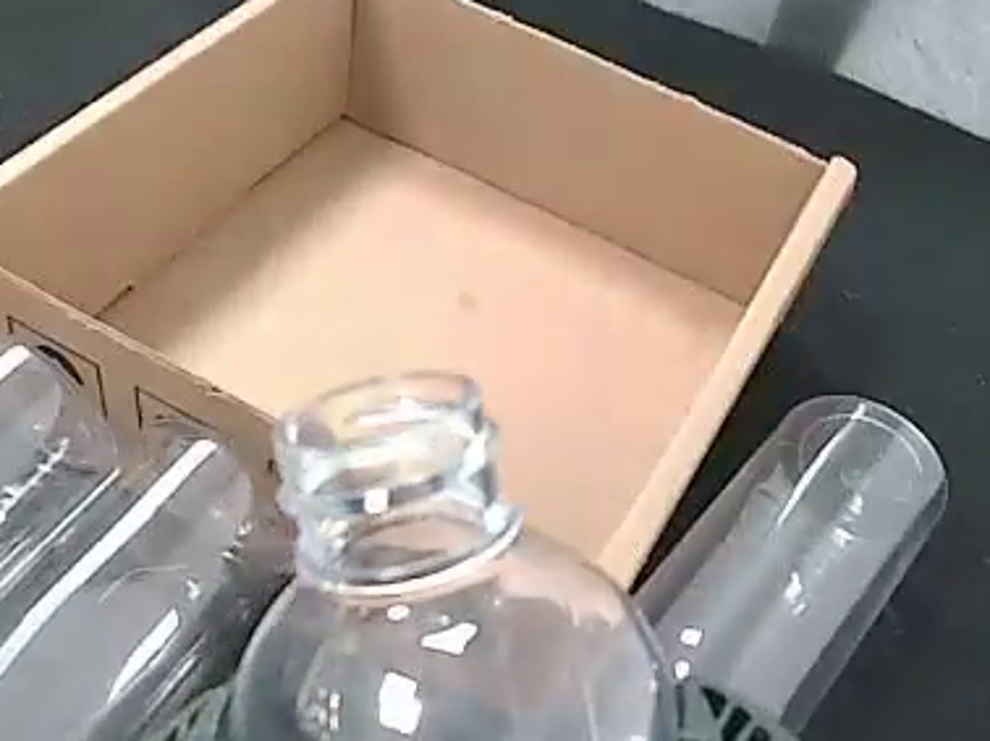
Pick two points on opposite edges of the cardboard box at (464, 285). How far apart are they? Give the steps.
Real size ~ 15.3 cm
Edges: (76, 117), (732, 401)
Size in pixels = sqrt((732 - 76)**2 + (401 - 117)**2) = 715 px
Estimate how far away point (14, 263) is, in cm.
25.3
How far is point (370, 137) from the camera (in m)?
0.345
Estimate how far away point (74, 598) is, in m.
0.209
